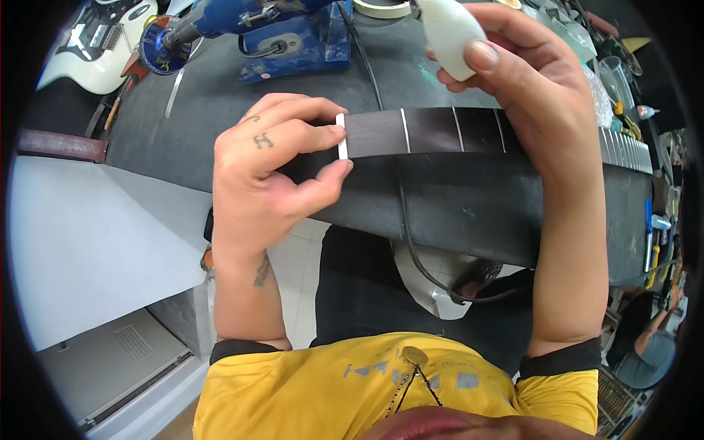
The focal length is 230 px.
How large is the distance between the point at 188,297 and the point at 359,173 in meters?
1.314

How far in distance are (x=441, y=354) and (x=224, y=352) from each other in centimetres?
32.6

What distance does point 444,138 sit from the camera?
0.602 feet

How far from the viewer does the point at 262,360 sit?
225 millimetres

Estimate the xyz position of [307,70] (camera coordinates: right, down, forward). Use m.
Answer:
(-0.057, -0.172, 0.216)

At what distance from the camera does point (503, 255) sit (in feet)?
0.676

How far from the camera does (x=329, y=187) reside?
160 mm

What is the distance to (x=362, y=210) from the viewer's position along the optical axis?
0.739 feet

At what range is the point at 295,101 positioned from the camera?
0.144m

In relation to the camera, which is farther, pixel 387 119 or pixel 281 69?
pixel 281 69

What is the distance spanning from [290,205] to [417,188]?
12.4 centimetres

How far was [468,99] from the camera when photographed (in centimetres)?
19.9

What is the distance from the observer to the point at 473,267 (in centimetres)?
87.4

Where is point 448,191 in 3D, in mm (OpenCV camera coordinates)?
(92, -27, 210)

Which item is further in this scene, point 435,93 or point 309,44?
point 435,93

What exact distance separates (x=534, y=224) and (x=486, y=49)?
20.7 cm

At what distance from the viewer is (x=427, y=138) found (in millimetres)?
185

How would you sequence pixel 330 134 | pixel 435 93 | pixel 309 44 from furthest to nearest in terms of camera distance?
pixel 435 93, pixel 309 44, pixel 330 134

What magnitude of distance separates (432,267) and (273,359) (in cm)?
87.4

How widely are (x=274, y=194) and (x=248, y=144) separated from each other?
0.040m

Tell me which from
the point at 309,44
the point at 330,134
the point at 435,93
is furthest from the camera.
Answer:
the point at 435,93

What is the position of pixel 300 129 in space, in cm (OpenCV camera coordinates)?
(-3.4, -5.5, 12.9)
